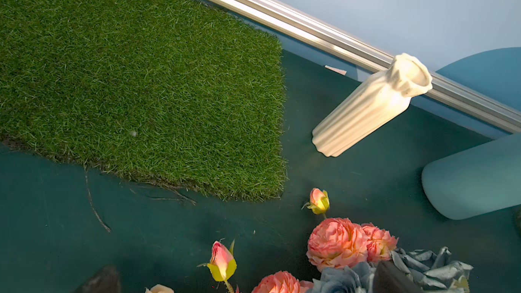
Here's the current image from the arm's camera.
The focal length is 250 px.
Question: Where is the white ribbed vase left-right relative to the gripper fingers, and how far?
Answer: 15.5cm right

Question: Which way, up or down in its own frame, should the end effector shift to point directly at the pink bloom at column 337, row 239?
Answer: down

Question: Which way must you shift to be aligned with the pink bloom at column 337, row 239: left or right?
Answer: right

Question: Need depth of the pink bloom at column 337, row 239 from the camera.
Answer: about 29.4cm

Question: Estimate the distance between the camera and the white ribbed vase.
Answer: about 29.8cm

